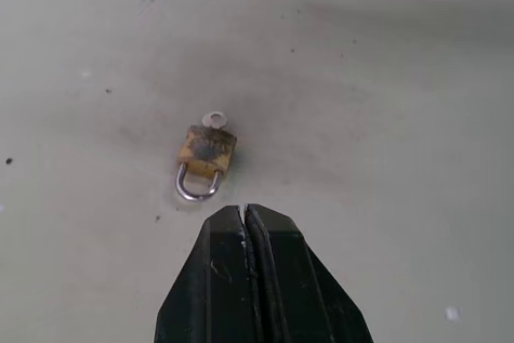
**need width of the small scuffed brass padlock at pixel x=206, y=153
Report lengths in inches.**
1 inch.

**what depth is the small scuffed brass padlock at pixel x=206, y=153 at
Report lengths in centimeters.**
20 centimeters.

